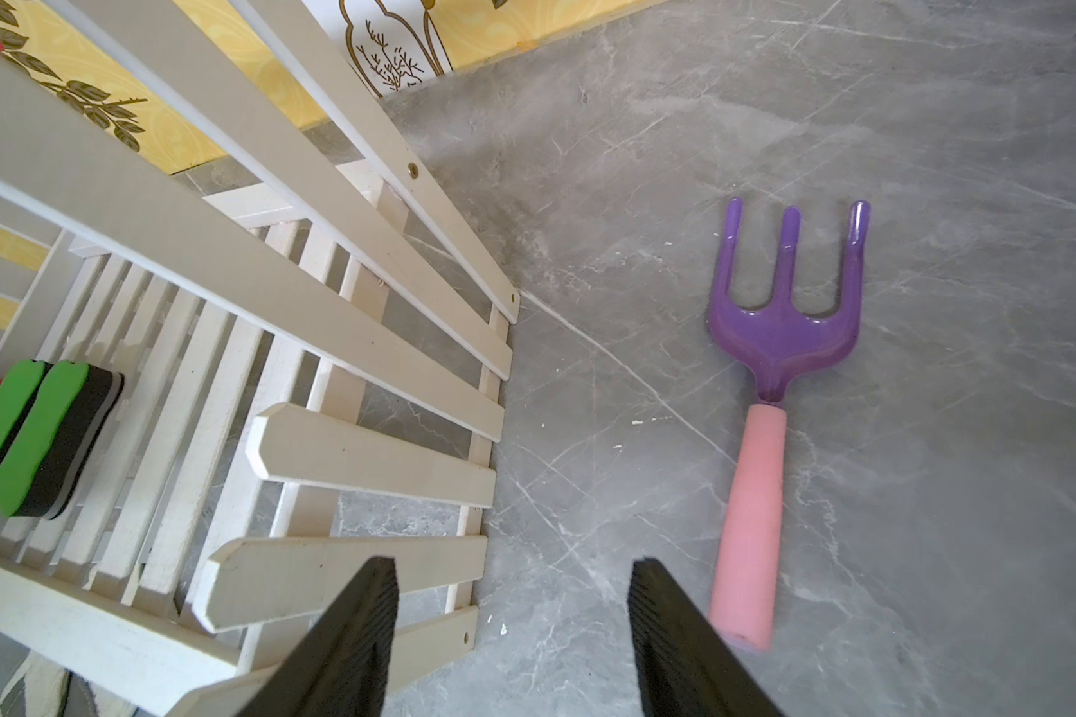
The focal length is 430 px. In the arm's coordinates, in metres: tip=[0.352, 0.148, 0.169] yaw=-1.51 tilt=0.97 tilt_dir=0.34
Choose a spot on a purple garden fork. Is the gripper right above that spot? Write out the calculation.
Purple garden fork: at (776, 347)
Going straight down, the gripper lands at: (621, 570)
Offset right in the image ≈ 0.095 m
Offset up in the image ≈ 0.101 m
Image right, in the arm's axes = (cos(yaw), sin(yaw)) = (cos(-1.51), sin(-1.51)) = (0.061, -0.998)
Image up, in the arm's axes = (-sin(yaw), cos(yaw)) = (0.998, 0.061)
Move = offset right × image right + offset up × image up = 0.095 × (0.061, -0.998) + 0.101 × (0.998, 0.061) = (0.107, -0.089) m
New position = tip + move = (0.352, 0.148) + (0.107, -0.089) = (0.459, 0.059) m
Distance to move = √(0.107² + (-0.089)²) = 0.139 m
Lined up (within 0.02 m)? 0.139 ≥ 0.02, so no
